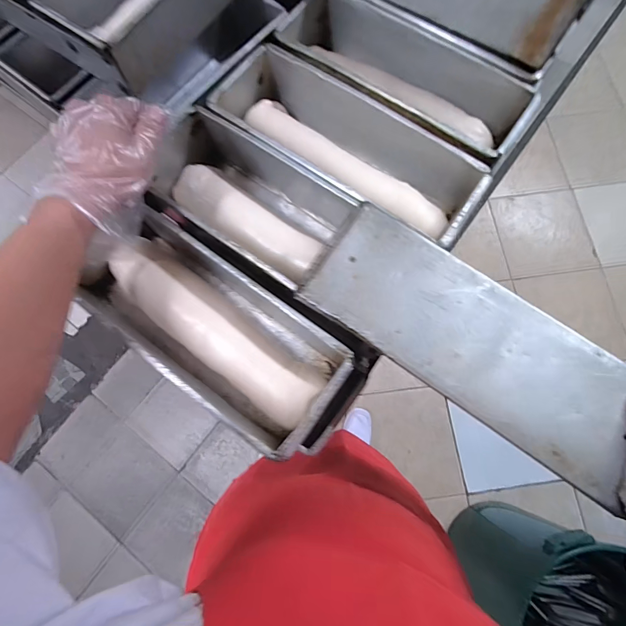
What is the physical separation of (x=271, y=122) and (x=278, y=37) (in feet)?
0.38

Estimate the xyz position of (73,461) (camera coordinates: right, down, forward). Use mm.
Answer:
(-948, 589, 1402)

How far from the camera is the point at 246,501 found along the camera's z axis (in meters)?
0.47

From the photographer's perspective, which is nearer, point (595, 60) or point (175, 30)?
point (175, 30)

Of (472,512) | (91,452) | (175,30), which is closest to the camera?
(175,30)

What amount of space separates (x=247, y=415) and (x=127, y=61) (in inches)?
17.38

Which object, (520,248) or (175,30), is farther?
(520,248)

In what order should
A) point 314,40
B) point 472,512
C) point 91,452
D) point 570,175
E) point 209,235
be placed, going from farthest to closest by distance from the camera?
point 570,175
point 91,452
point 472,512
point 314,40
point 209,235

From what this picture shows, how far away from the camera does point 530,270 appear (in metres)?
1.60

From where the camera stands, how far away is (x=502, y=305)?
14.48 inches

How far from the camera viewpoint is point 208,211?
0.46 m

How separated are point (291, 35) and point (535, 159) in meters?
1.80

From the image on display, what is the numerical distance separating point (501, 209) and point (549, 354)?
5.282 ft

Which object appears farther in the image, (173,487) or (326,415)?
(173,487)

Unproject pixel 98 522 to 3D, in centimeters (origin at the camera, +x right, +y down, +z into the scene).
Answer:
(-83.1, 81.1, 137.3)

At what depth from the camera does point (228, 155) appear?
51.7cm

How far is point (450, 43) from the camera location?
50.0 centimetres

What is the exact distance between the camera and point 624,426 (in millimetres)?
341

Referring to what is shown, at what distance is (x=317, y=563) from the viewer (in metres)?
0.25

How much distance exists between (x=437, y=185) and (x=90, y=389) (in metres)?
1.55

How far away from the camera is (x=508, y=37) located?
0.46m

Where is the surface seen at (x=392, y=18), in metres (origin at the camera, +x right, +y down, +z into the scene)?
(0.115, -0.425, 0.511)

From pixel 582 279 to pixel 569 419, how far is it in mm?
1569
